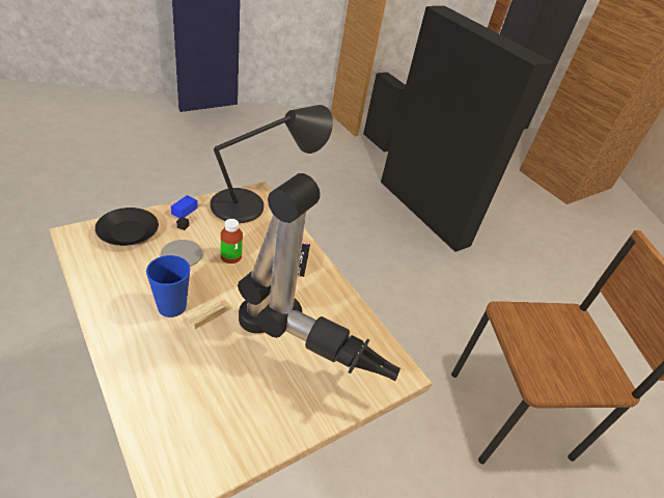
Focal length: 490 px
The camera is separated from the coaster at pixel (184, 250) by 1.17 meters.
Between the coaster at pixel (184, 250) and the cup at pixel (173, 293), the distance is 0.22 meters.
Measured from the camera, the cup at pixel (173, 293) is 0.97 meters away.
